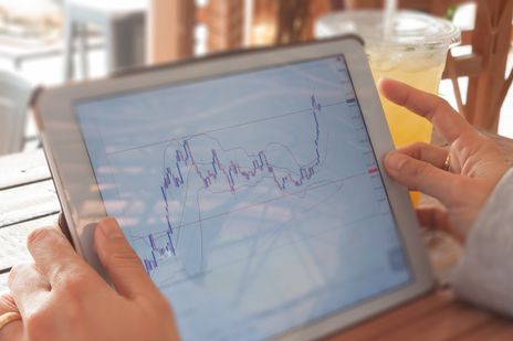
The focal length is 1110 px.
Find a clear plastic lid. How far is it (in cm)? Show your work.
Position in the image: (396, 33)
Edge pixels: (316, 22), (460, 36)
Apparent size = sqrt((460 - 316)^2 + (36 - 22)^2) = 145 px
True size ≈ 9.8 cm
Distance = focal length * true size / apparent size = 1110 * 9.8 / 145 = 75.0 cm
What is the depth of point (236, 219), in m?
0.536
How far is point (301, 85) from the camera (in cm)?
56.2
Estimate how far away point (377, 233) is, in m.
0.548
